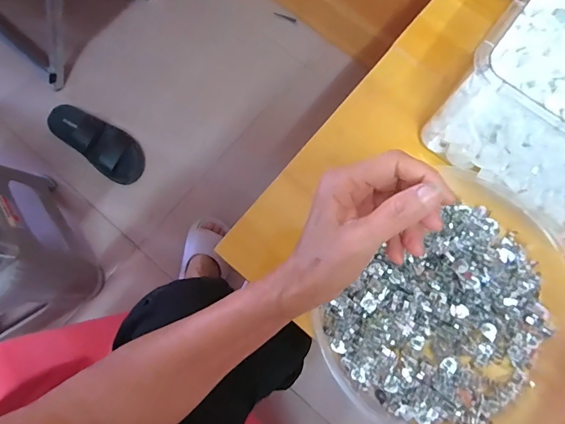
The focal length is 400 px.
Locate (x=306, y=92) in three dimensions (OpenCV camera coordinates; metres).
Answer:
(0.053, -0.297, 0.987)

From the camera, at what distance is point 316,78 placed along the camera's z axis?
996mm

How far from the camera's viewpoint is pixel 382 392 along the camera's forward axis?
37.7 centimetres

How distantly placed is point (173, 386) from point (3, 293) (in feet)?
1.449

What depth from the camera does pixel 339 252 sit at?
0.802ft

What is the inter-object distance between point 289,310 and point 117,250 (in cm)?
70.7

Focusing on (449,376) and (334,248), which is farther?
(449,376)

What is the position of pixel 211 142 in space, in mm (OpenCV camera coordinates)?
(-177, -172, 957)

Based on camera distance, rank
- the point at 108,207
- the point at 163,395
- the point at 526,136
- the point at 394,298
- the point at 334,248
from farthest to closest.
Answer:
the point at 108,207, the point at 526,136, the point at 394,298, the point at 163,395, the point at 334,248

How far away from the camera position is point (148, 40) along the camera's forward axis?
0.995 m

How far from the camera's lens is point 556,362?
397mm

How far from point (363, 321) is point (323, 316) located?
3.5cm

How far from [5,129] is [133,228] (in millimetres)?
530

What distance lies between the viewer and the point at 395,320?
387 millimetres

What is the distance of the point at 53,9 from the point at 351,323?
84.9cm

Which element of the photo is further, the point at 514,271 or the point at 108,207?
the point at 108,207

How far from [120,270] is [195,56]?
589mm

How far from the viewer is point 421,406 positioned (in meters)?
0.380

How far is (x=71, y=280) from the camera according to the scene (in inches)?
27.07

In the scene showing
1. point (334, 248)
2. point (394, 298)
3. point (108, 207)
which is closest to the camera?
point (334, 248)

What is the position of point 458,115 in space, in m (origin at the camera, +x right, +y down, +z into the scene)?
(0.165, -0.094, 0.410)

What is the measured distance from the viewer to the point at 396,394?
1.241ft

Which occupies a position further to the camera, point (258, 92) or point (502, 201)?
point (258, 92)
